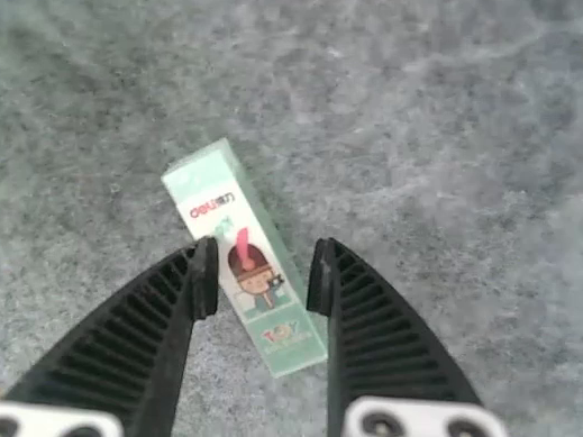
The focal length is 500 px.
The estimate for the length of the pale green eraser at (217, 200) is 63 mm.
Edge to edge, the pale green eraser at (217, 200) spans 18 mm.
